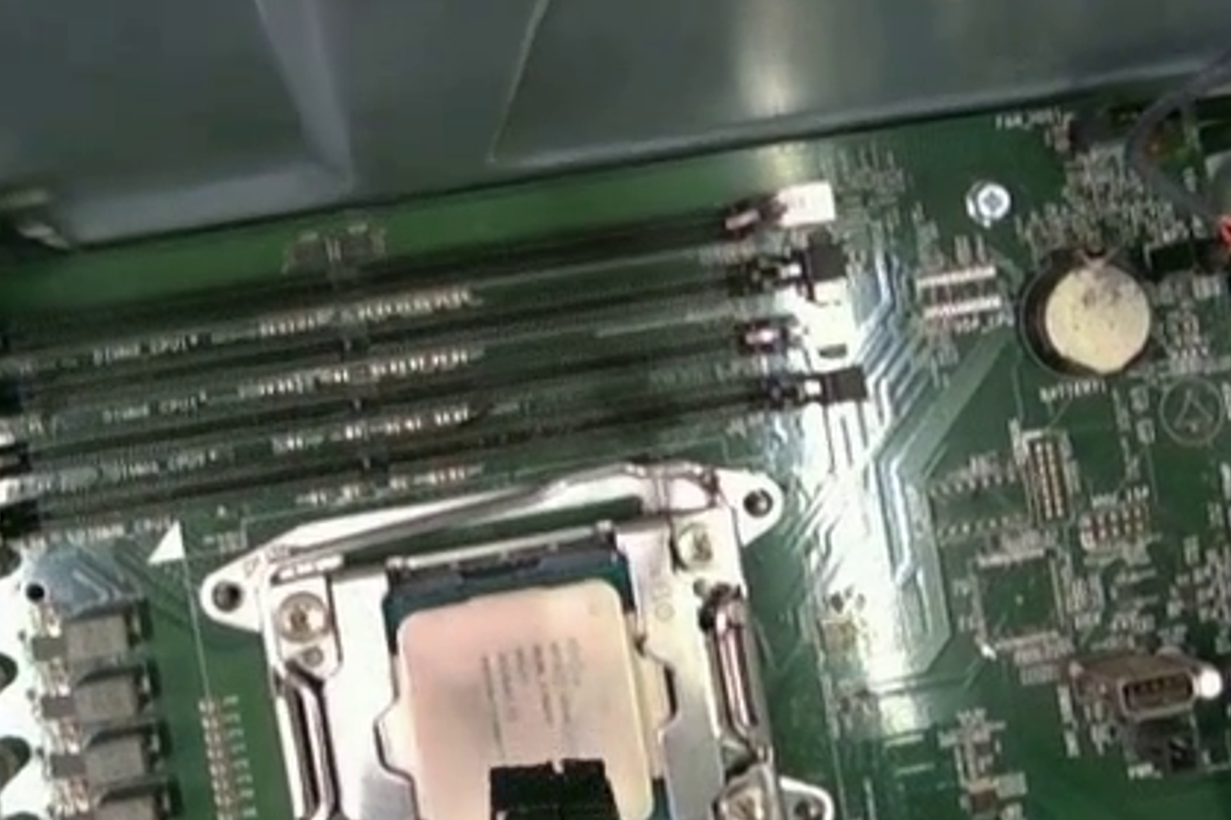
depth from camera for the cpu cover
Report lengths in mm. Leave out the unit.
195

Would a 46mm slot accommodate the coin battery widthwise?
Yep.

the depth at the coin battery (mm)? Leave out the unit.
208

How far is it from the coin battery at column 1085, row 313 over to the cpu cover at column 289, row 627 (mm)? Leave out the unit.
150

